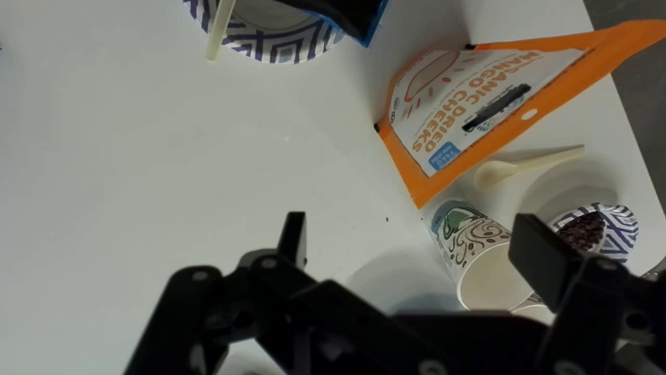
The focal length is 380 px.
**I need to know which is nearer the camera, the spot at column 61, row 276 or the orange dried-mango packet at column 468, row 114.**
orange dried-mango packet at column 468, row 114

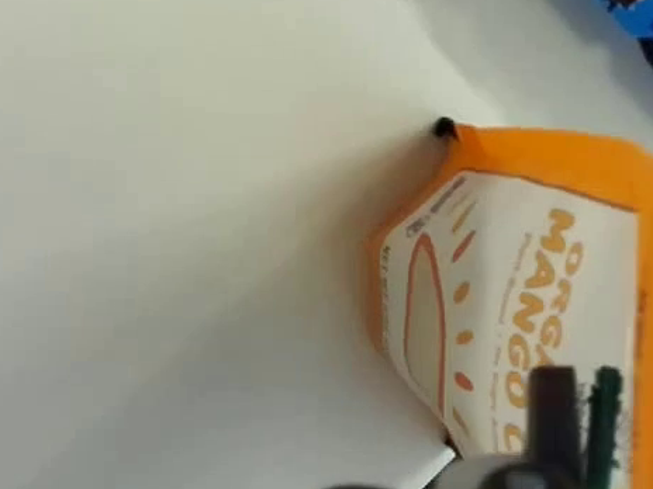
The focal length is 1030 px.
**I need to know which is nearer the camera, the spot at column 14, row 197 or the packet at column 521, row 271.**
packet at column 521, row 271

